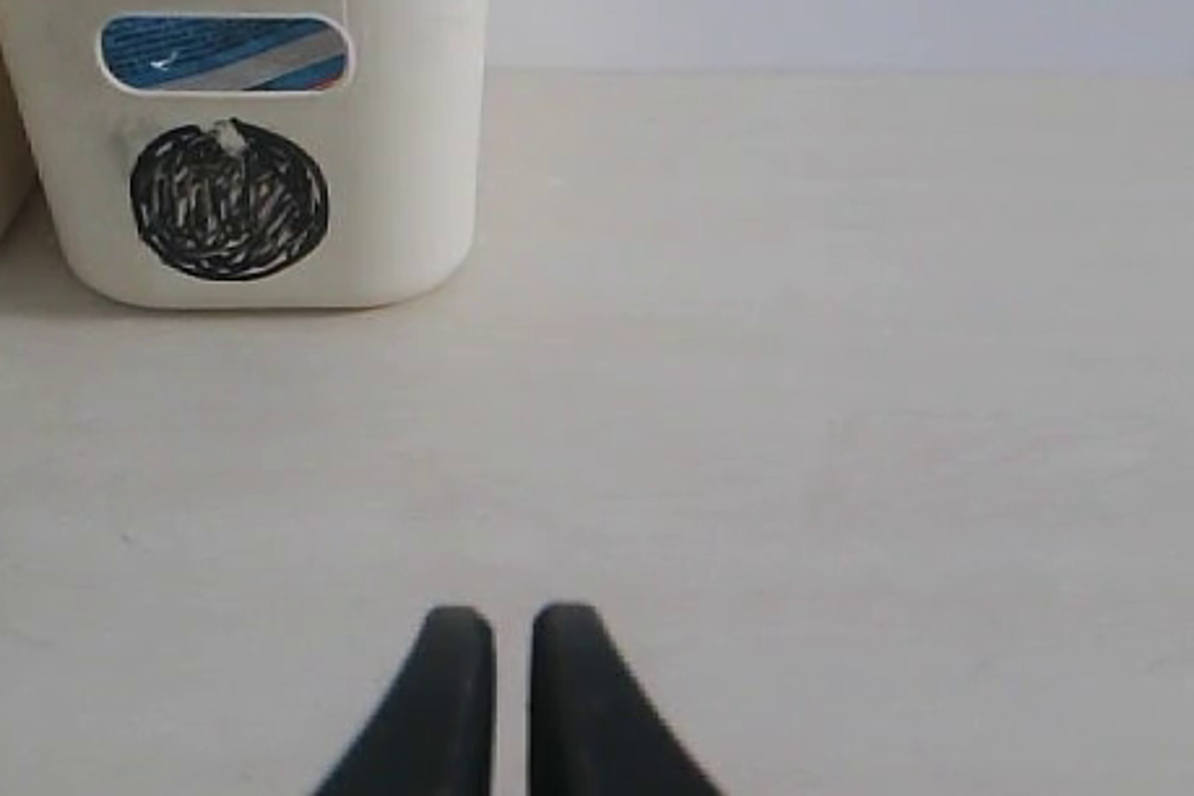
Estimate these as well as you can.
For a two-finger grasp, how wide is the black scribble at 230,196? 6.5 centimeters
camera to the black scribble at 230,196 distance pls 44.0 centimeters
